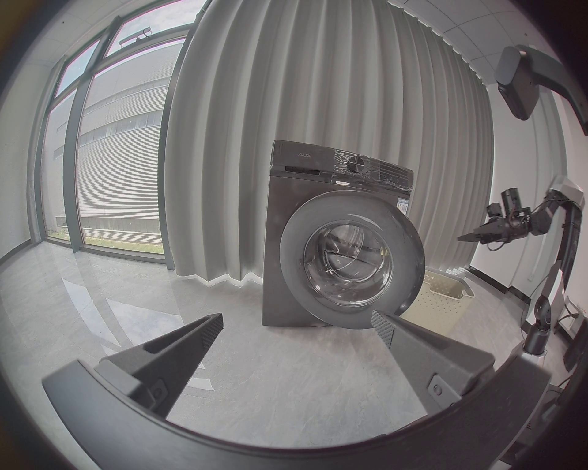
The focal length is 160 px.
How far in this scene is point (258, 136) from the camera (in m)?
0.824

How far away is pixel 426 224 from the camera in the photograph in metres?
1.157

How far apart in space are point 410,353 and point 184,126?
3.814 ft

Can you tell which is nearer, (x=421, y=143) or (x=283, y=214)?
(x=283, y=214)

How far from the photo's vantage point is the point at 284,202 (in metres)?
0.545

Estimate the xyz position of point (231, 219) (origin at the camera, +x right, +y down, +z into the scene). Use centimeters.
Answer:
(-37.5, -8.8, 92.9)

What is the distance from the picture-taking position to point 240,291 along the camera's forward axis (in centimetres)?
98.6

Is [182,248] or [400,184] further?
[182,248]

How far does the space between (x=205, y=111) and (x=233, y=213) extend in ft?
2.019

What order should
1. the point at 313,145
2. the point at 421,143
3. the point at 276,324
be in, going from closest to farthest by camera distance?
the point at 313,145 < the point at 276,324 < the point at 421,143

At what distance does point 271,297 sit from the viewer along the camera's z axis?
67.0cm

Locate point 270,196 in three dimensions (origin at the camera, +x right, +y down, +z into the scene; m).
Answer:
(-0.076, -0.130, 0.535)

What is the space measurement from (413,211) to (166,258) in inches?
79.11

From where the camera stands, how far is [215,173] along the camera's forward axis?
2.726 ft

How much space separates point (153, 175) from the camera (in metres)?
0.926

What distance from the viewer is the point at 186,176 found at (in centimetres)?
80.7

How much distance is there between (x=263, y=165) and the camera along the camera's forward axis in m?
0.879

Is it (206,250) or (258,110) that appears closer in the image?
(258,110)

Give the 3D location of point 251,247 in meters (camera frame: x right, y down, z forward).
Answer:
(-0.284, 0.089, 1.058)

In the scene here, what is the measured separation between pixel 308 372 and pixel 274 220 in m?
0.638

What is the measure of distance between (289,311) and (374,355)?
47.6 centimetres

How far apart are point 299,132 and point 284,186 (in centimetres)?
55.4

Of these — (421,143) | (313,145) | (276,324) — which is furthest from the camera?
(421,143)
